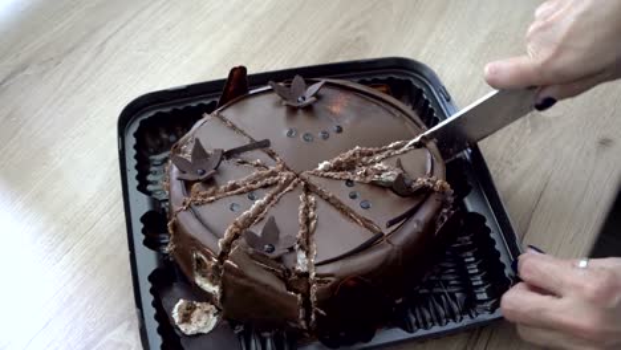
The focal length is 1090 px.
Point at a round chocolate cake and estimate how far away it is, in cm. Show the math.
Pixel: (303, 210)
Endpoints: (173, 255), (441, 159)
Span in pixels = sqrt((441 - 173)**2 + (255 - 159)**2) = 285 px
Physical span ~ 21.5 cm
Depth = focal length * physical span / span in pixels = 1090 * 21.5 / 285 = 82.2 cm
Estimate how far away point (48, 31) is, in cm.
99.8
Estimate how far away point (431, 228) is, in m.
0.828
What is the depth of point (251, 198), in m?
0.824
